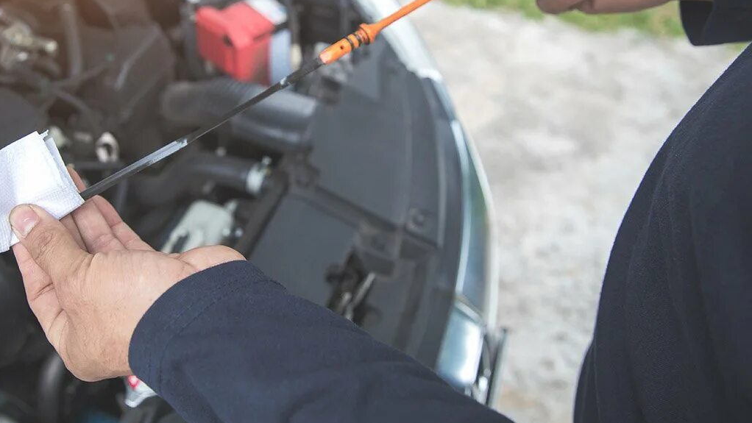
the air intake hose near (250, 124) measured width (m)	0.08
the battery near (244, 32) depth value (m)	1.30
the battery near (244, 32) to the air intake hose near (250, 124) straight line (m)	0.18
